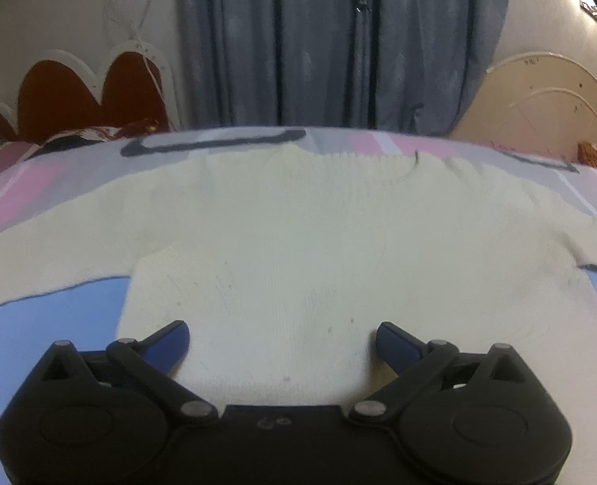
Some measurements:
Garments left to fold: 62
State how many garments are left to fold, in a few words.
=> 62 garments
Need to know how much deeper pixel (239, 226) is than pixel (331, 300). A rough figure will do.
=> Close to 5 cm.
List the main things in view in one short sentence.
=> A cream sweater lies on a multicoloured bed cover, with a grey-blue curtain behind it and a black gripper in front.
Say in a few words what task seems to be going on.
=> Folding a sweater
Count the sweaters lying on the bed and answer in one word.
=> One
